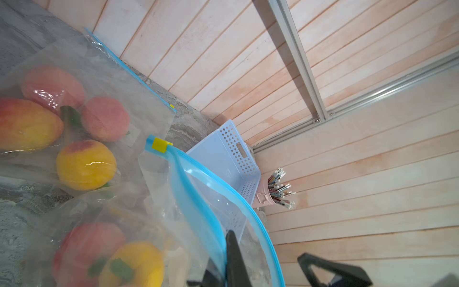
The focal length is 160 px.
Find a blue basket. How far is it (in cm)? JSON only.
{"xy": [222, 152], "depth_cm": 61.7}
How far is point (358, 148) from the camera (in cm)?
62.1
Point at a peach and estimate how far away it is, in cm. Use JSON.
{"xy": [85, 160], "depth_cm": 23.2}
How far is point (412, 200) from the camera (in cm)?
50.6
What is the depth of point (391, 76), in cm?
58.2
